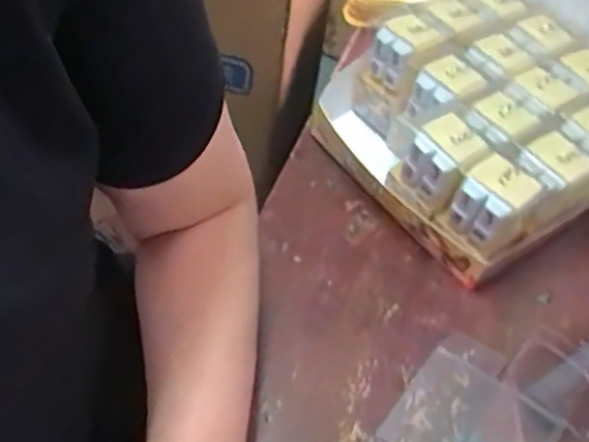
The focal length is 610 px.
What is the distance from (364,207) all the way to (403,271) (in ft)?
0.23

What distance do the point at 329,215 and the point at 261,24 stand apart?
237mm

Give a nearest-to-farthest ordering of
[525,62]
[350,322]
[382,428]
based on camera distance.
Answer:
[382,428] → [350,322] → [525,62]

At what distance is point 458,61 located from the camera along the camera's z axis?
0.51 metres

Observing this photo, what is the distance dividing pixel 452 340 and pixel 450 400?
0.149 ft

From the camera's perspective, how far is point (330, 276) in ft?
1.53

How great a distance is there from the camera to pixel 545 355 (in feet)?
1.43

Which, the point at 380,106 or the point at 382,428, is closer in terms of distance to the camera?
the point at 382,428

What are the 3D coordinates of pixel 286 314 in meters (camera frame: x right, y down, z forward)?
(-0.007, 0.070, 0.451)

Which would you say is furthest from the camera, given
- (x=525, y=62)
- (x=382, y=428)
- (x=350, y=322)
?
(x=525, y=62)

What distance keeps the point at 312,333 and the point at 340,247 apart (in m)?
0.08

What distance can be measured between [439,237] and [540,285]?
3.37 inches

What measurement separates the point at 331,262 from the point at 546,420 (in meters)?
0.18

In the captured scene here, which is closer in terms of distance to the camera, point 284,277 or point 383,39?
point 284,277

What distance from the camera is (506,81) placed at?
1.645 ft

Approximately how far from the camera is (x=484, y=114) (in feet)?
1.55

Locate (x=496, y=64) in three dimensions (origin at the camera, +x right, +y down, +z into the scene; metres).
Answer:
(0.153, -0.117, 0.506)

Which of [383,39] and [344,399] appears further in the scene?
[383,39]

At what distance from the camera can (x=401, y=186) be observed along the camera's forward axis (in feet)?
1.59

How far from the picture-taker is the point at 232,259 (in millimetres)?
367

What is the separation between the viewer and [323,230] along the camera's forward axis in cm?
49.4

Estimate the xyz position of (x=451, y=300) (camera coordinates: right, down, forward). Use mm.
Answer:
(118, 61, 467)

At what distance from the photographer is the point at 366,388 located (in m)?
0.42
